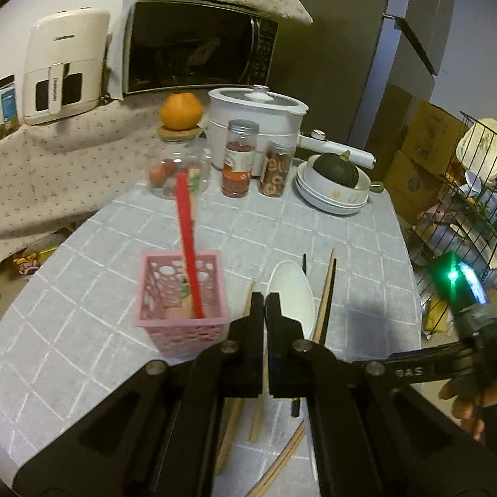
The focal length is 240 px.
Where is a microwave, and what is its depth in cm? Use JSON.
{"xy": [199, 46], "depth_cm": 41.8}
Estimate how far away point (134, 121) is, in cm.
47.6
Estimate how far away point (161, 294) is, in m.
0.230
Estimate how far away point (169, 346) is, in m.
0.200
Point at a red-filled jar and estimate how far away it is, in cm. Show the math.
Location: (237, 164)
Edge pixels: (223, 156), (254, 160)
Apparent size = √((254 − 223)² + (160 − 156)²) = 31 px
Physical size ≈ 5.6 cm
Depth = focal length × physical size ÷ apparent size = 240 × 5.6 ÷ 31 = 43.4 cm
